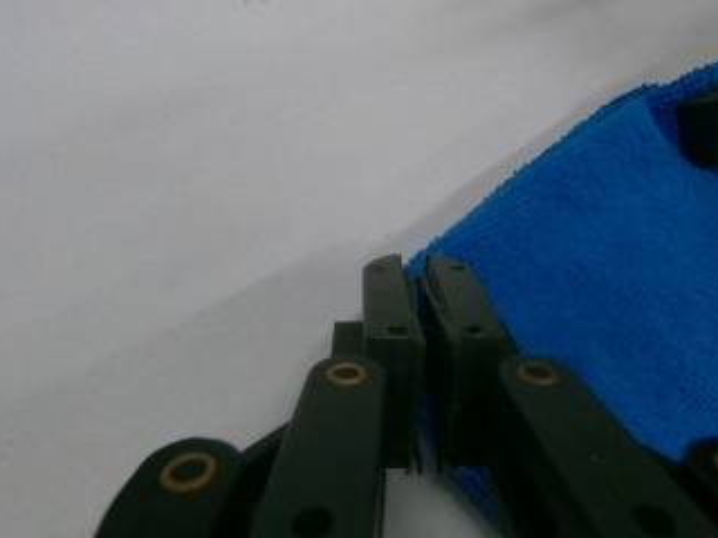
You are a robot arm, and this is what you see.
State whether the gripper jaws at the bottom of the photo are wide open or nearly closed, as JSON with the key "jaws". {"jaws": "nearly closed"}
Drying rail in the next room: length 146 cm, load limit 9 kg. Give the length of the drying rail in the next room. 146 cm
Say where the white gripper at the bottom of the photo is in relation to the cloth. The gripper is black, not white, and its tips are at a corner of the cloth.
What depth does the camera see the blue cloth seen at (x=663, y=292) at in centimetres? around 11.5 cm
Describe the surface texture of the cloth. It has a fuzzy, looped texture like terry or microfiber towelling.
